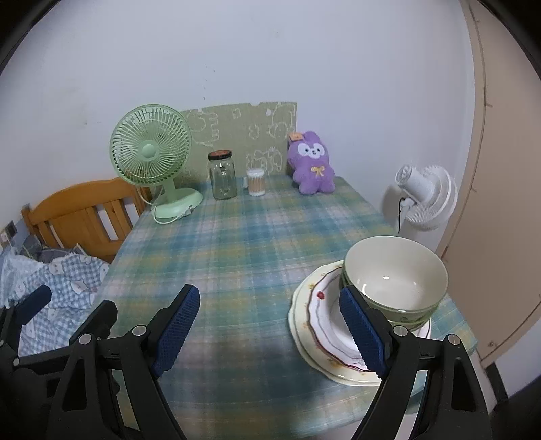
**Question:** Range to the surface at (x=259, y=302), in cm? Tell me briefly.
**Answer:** The surface at (x=259, y=302) sits 32.0 cm from the camera.

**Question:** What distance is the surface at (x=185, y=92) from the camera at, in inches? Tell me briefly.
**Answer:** The surface at (x=185, y=92) sits 20.4 in from the camera.

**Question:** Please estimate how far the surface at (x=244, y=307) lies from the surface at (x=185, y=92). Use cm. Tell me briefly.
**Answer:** As the crow flies, the surface at (x=244, y=307) to the surface at (x=185, y=92) is 64.4 cm.

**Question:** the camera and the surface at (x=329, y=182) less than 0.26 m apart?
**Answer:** nope

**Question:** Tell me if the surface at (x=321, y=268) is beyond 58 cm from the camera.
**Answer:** nope

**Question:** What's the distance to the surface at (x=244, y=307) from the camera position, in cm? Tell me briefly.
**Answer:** The surface at (x=244, y=307) sits 31.1 cm from the camera.

